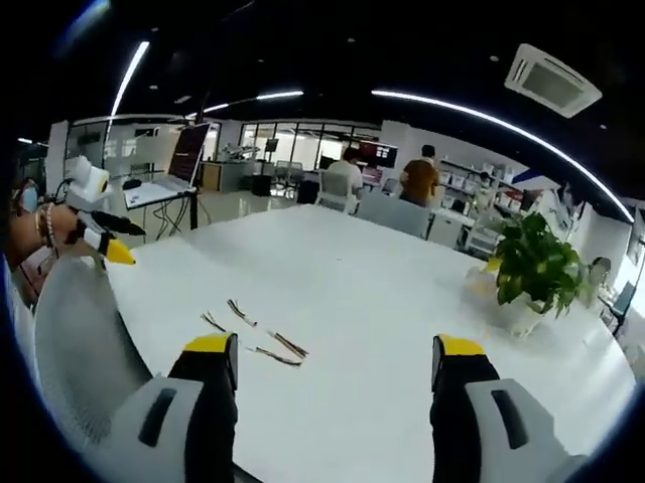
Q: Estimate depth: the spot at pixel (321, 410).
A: Approximately 22.6 cm
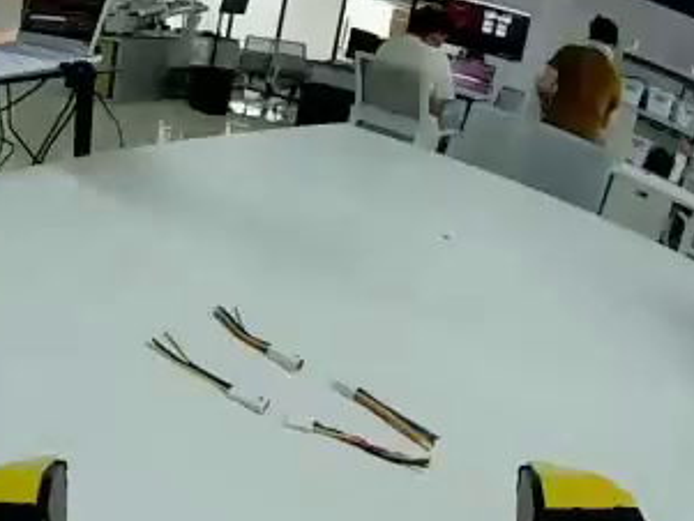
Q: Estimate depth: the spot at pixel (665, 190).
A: Approximately 255.3 cm
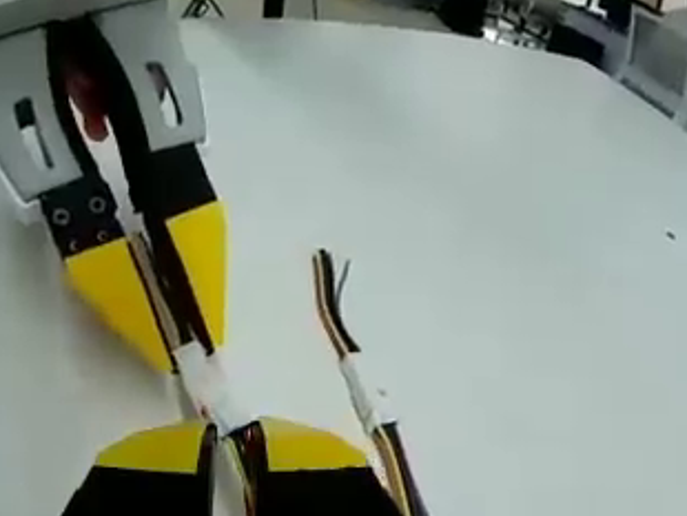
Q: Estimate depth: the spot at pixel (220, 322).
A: Approximately 15.3 cm
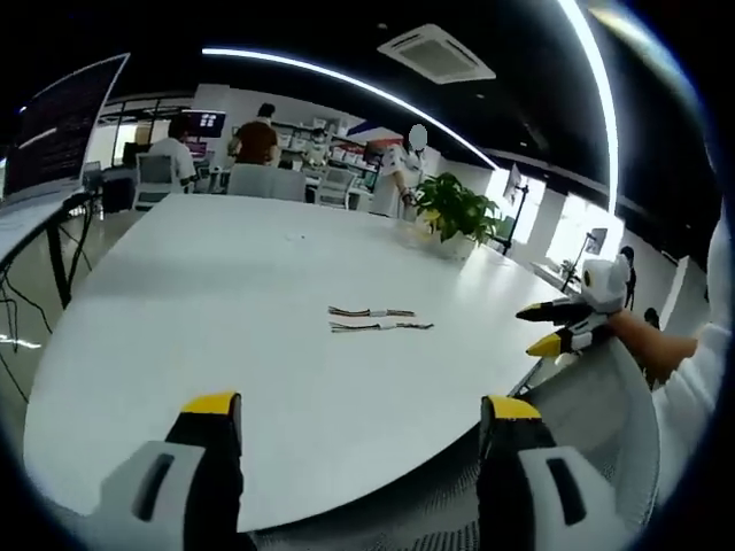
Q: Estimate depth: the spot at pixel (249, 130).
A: Approximately 189.2 cm
